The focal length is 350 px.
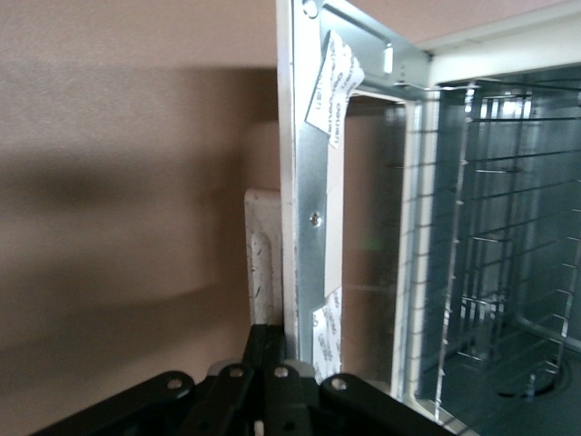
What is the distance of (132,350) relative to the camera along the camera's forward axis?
209 millimetres

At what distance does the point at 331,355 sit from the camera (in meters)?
0.163

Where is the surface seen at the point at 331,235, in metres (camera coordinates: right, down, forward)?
(0.016, 0.007, 0.149)

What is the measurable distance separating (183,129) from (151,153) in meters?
0.023

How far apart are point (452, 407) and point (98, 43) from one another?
1.203 ft

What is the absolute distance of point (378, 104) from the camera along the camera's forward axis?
0.265m

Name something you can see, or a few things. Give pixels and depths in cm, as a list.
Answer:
- pale bar handle (260, 264): 15.6 cm

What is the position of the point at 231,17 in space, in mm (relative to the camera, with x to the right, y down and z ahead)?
(-37, -118, 203)

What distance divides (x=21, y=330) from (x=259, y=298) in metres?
0.126

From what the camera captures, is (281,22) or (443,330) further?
(443,330)

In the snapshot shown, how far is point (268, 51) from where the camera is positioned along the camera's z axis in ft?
0.719

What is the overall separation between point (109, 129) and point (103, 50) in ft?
0.126

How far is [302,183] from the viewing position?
0.130 metres

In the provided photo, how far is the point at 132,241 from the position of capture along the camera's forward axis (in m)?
0.197

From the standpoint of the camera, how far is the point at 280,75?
121mm

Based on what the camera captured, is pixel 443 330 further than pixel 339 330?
Yes

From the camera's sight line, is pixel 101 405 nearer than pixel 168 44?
Yes

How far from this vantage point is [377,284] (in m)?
0.316
